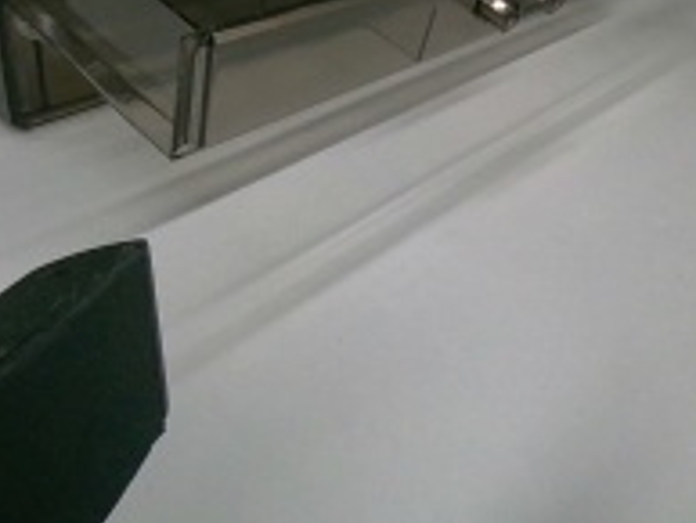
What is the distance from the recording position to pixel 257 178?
0.750 ft

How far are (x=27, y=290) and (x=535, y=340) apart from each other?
0.147m

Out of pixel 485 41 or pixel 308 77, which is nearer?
pixel 308 77

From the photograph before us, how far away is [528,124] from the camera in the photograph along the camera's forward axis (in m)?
0.270

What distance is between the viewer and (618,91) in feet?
0.975

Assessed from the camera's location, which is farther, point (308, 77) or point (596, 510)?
point (308, 77)

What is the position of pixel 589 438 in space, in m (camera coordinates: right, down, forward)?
(0.057, 0.042, 0.182)

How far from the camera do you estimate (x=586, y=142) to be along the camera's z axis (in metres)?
0.269

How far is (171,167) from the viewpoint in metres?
0.226

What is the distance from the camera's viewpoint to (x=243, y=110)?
0.590 feet

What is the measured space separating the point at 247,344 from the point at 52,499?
0.386 feet

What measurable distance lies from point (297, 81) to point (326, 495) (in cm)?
9.3

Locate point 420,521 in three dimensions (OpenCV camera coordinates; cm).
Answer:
(1.5, 5.3, 16.3)

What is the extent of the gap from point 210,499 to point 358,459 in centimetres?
3.1

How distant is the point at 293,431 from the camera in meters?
0.173

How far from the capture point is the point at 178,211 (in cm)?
21.5

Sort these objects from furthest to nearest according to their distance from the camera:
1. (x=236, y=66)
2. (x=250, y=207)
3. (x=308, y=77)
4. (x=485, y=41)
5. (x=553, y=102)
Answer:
(x=485, y=41)
(x=553, y=102)
(x=250, y=207)
(x=308, y=77)
(x=236, y=66)

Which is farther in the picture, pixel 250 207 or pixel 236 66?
pixel 250 207

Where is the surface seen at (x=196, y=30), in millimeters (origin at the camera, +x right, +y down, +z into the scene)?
(-29, -45, 158)

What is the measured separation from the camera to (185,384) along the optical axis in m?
0.179

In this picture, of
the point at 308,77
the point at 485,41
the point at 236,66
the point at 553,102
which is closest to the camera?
the point at 236,66

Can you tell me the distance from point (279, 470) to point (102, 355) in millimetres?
98
